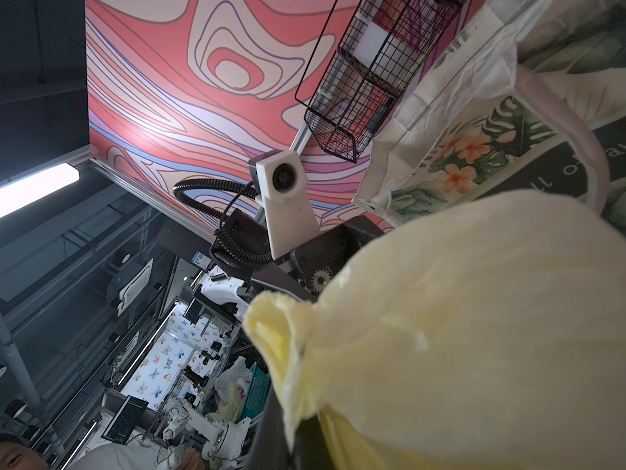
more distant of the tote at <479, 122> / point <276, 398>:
tote at <479, 122>
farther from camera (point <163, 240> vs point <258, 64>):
point <163, 240>
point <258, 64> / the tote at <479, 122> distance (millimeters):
482
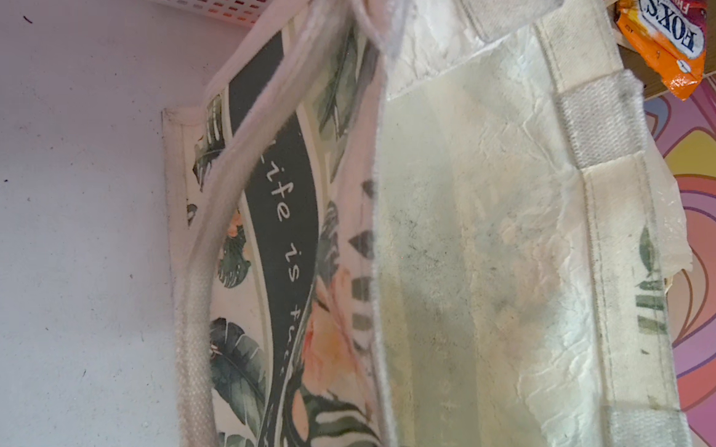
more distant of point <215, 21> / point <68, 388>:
point <215, 21>
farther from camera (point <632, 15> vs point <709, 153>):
point <709, 153>
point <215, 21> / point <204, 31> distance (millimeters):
14
